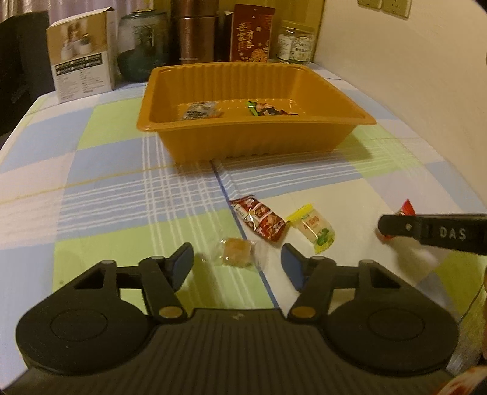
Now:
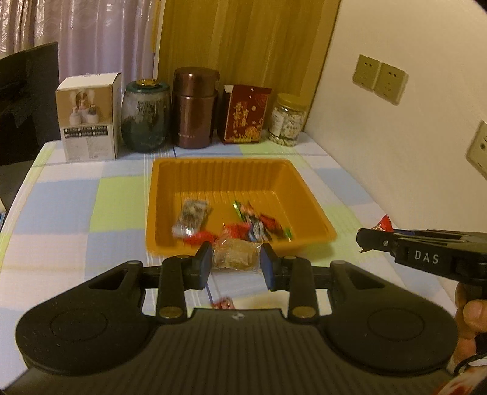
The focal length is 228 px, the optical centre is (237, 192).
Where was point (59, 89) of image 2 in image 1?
[50, 26]
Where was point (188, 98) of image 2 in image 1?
[187, 18]
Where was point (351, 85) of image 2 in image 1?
[356, 9]
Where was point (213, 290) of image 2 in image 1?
[231, 190]
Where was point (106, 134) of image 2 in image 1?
[100, 62]
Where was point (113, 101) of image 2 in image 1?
[107, 29]
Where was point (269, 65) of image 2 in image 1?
out of view
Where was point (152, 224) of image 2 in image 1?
[148, 108]
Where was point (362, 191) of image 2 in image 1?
[385, 109]
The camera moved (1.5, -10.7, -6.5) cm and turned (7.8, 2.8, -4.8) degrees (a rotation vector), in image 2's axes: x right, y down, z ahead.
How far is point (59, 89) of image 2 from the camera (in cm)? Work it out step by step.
In image 1: (50, 26)
Lens distortion: too large to triangulate
Estimated depth: about 31.8 cm
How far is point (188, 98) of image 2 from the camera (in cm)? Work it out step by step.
In image 1: (187, 18)
Lens distortion: too large to triangulate
Estimated depth: about 47.8 cm
